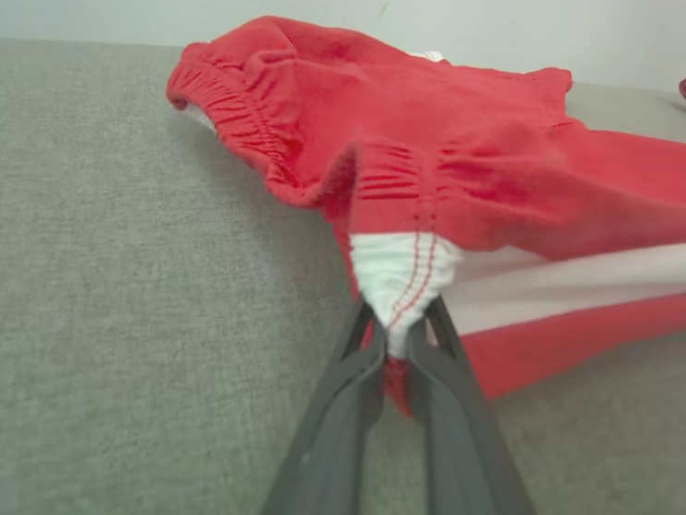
the surface at (133, 134) camera distance (millimeters) ... 215
the surface at (308, 486) → the surface at (109, 276) length (millimeters) ... 120
lens-to-surface at (103, 340) distance (millimeters) ... 139
the surface at (308, 486) z distance from camera (millimeters) ... 61
depth to the surface at (109, 276) (millimeters) ... 155
closer to viewer the surface at (336, 87) vs the surface at (635, 61) ... surface at (336, 87)
sensor-to-surface at (76, 26) distance (millimeters) ... 452
Distance (the surface at (336, 87), the surface at (133, 134)) (millimeters) ... 95
